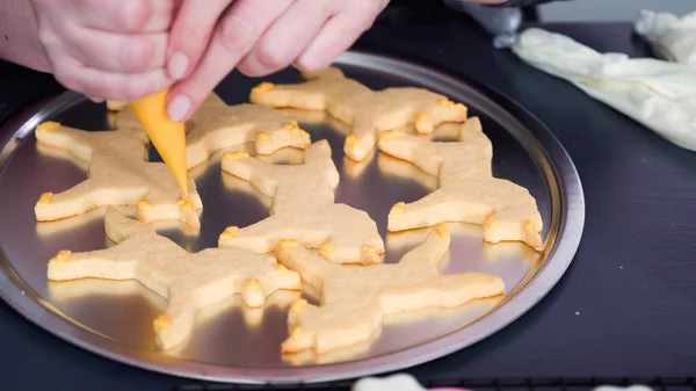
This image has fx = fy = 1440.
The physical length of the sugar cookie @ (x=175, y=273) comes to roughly 107 mm.
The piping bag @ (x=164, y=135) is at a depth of 655 mm.
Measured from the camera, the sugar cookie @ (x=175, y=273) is 617 mm away.
